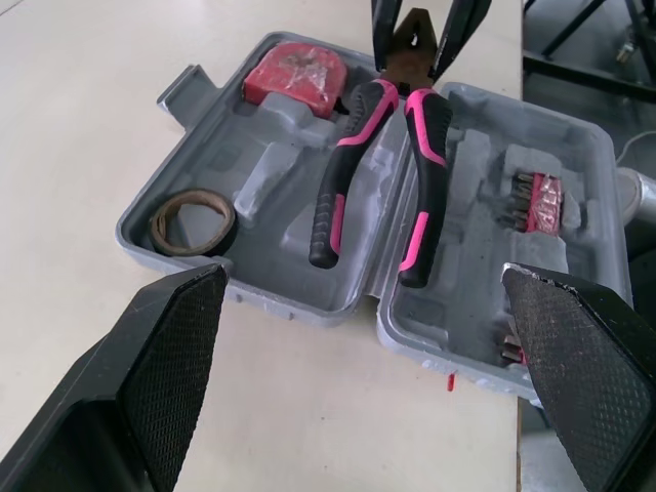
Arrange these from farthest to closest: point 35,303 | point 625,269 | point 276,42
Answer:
point 276,42, point 625,269, point 35,303

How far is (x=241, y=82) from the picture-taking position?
0.263 meters

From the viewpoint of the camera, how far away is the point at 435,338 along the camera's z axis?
176mm

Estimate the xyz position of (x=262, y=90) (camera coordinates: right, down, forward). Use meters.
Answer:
(-0.043, -0.099, 0.259)

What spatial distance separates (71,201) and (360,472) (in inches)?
7.80

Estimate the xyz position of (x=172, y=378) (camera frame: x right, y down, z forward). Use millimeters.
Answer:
(-27, 23, 69)

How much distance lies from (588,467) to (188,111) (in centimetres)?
23.5

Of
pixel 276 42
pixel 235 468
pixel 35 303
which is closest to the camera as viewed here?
pixel 235 468

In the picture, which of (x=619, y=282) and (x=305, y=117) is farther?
(x=305, y=117)

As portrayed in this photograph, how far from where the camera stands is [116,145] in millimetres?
241

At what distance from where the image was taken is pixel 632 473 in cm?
6.0

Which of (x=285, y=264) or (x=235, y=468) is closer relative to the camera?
(x=235, y=468)

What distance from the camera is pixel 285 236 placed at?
21.2 cm

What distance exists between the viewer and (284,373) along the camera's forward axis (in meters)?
0.181

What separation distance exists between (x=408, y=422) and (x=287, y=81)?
0.212 meters

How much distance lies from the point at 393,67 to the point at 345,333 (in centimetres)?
13.6

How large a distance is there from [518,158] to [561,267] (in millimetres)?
78

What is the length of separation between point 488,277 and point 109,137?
235 mm

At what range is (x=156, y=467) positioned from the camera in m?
0.064

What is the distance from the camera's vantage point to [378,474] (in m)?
0.165

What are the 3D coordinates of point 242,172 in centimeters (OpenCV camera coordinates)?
(-5.0, -4.1, 23.2)

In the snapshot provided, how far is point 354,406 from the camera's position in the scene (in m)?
0.177

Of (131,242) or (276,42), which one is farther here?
(276,42)
